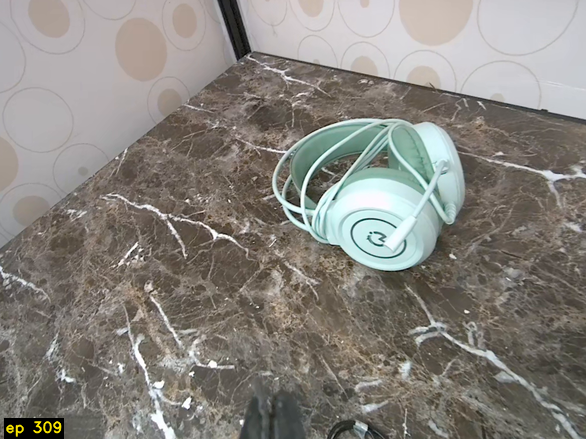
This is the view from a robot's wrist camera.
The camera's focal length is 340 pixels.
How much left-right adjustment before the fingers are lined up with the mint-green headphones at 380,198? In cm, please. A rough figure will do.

10cm to the right

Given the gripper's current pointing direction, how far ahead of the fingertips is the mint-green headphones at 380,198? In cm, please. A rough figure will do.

Roughly 21cm

